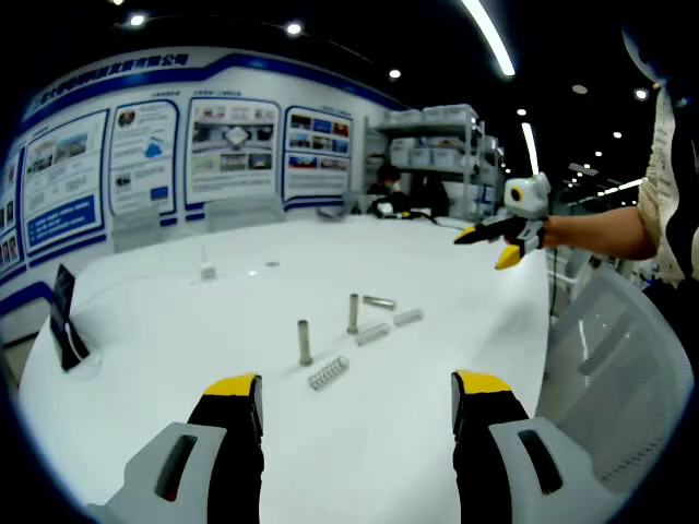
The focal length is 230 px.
[INFO] estimated depth of the spot at column 434, row 435: 16.2 cm
[INFO] the spot at column 304, row 131 observed depth: 214.0 cm
[INFO] camera-to-spot at column 229, row 325 distance: 30.5 cm
